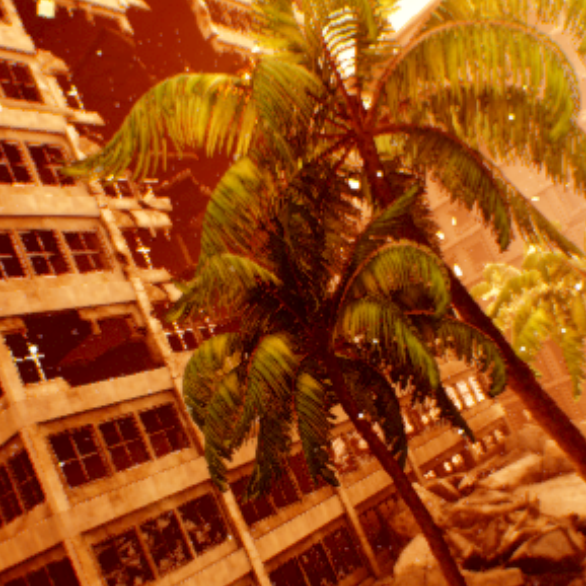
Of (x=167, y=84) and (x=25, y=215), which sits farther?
(x=25, y=215)

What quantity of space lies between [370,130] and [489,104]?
67.1 inches

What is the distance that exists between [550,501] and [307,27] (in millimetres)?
18067

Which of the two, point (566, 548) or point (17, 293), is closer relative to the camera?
point (566, 548)

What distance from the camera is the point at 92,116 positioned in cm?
2338

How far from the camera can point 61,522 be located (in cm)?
1545

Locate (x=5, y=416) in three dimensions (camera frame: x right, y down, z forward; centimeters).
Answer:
(-747, 330, 1658)

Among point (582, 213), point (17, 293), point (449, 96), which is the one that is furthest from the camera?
point (582, 213)

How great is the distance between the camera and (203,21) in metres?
31.4

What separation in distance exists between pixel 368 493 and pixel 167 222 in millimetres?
12346

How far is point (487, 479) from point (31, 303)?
1644 cm

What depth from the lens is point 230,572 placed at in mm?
17876

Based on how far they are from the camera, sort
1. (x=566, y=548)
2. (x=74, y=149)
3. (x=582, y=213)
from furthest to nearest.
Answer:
(x=582, y=213), (x=74, y=149), (x=566, y=548)

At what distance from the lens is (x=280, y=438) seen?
8.13 m

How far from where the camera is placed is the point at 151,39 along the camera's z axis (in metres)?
34.5

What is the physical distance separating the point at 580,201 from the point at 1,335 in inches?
1746

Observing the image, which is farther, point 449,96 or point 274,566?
point 274,566

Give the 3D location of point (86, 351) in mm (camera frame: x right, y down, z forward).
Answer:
(-11221, 3426, 35184)

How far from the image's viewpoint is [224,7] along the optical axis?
110ft

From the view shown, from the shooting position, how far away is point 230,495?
19151mm

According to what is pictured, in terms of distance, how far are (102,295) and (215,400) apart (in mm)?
12269

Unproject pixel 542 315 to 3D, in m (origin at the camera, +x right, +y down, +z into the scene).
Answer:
(6.67, 0.71, 17.37)

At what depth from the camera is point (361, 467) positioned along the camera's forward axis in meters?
24.4
